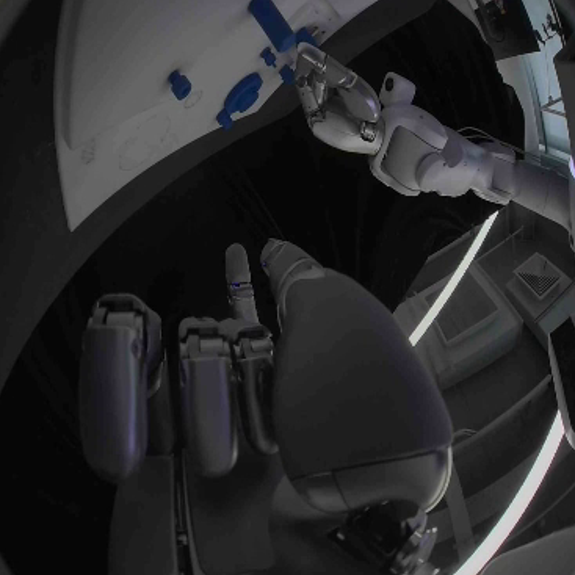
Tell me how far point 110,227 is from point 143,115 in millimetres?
176

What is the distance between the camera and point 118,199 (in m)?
0.202

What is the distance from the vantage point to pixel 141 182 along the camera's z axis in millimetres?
230

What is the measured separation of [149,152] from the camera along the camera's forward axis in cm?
18.8

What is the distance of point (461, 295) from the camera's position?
1773 mm

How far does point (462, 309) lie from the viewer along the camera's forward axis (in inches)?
67.77

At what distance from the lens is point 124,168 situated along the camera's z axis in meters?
0.164

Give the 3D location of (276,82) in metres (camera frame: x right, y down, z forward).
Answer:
(-0.021, -0.303, 0.319)

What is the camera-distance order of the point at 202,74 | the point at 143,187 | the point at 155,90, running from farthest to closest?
the point at 143,187, the point at 202,74, the point at 155,90

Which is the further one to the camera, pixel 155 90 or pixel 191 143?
pixel 191 143

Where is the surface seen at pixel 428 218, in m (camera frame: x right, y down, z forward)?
(0.807, -0.324, 1.026)

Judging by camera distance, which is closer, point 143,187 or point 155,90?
point 155,90

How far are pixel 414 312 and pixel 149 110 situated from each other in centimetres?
273.5

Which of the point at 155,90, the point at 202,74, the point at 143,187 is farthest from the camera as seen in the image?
the point at 143,187

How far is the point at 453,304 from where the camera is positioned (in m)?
1.788

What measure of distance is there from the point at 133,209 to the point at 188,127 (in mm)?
141

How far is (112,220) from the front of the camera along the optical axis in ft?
0.734

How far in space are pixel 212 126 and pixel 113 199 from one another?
0.552ft

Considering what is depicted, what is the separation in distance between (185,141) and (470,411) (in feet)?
8.305

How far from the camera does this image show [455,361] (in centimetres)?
162.3

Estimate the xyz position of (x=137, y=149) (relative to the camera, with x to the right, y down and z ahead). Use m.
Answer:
(-0.149, -0.111, 0.161)

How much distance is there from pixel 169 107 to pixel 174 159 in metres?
0.128
